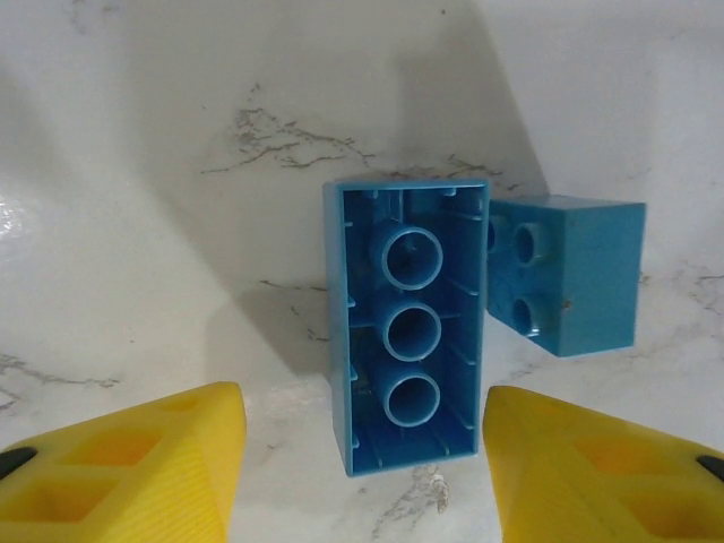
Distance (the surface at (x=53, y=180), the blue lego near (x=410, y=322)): 8 cm
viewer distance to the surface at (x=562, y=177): 12 cm
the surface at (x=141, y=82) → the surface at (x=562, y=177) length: 11 cm
